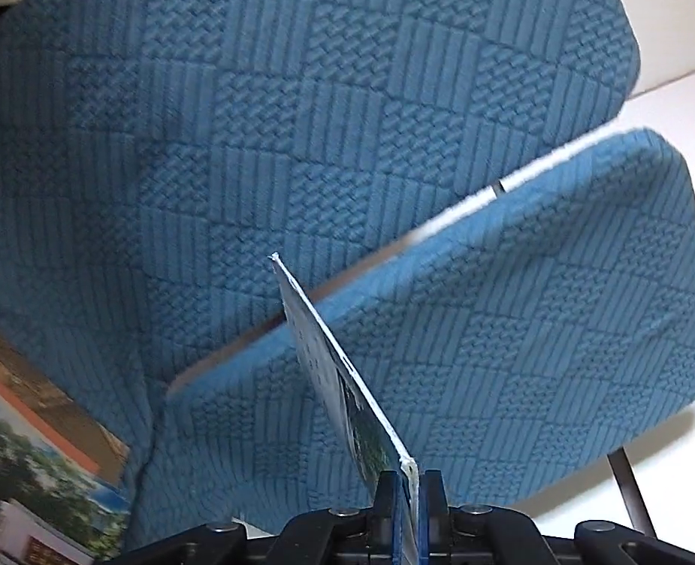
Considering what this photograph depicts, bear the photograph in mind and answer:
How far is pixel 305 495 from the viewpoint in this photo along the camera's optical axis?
577 millimetres

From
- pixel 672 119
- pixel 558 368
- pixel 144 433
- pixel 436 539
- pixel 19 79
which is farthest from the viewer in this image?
pixel 672 119

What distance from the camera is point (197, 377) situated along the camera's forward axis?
511 mm

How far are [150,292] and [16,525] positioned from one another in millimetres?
253

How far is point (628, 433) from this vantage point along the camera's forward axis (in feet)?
1.885

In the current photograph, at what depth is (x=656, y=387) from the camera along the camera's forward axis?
550mm

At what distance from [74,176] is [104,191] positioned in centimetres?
3.0

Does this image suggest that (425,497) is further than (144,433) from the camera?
No

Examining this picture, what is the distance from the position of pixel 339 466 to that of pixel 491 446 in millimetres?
165

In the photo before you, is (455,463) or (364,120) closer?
(364,120)

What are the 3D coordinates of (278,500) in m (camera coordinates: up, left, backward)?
(-0.231, 0.079, -0.570)

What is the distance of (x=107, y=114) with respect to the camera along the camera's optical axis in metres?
0.403

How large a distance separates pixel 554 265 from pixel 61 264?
429 mm

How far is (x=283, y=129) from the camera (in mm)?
421

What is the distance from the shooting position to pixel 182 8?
1.213 ft

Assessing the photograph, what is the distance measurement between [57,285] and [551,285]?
17.06 inches

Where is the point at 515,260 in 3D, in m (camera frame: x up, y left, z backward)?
(0.020, -0.139, -0.454)

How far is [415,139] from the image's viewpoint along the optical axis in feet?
1.405

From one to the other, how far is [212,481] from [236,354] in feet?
0.421

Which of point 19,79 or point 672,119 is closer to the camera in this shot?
point 19,79

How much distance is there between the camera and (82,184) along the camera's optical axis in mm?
429

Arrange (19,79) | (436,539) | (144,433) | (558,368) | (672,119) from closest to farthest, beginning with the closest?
1. (436,539)
2. (19,79)
3. (144,433)
4. (558,368)
5. (672,119)

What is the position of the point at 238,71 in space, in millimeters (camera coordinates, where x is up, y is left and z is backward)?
(160, 84, -398)
